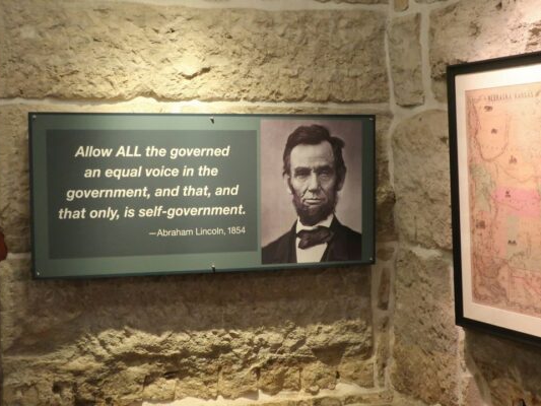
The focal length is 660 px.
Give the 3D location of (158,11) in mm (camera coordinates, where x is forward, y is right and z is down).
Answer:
(1666, -281, -482)

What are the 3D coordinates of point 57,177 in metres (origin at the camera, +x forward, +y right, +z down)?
(1.58, -0.51, -0.06)

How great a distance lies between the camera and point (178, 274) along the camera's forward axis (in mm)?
1689

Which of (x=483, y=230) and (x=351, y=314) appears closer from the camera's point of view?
(x=483, y=230)

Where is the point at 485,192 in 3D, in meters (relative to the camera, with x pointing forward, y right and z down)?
(1.47, 0.47, -0.02)

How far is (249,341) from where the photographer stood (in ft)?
5.78

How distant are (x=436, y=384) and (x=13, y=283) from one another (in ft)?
3.53

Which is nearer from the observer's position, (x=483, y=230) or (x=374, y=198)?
(x=483, y=230)

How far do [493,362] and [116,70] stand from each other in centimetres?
113

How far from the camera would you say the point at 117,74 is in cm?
164

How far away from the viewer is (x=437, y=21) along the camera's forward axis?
1634 mm

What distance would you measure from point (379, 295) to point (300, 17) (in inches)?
31.0

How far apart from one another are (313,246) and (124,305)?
511 mm

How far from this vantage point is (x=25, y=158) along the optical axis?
161 cm

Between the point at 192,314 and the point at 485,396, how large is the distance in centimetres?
74

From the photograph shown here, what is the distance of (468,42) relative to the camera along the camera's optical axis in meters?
1.53

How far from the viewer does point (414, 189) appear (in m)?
1.73

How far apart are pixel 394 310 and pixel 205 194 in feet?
2.04

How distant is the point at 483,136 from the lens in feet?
4.81

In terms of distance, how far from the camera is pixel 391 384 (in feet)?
6.12
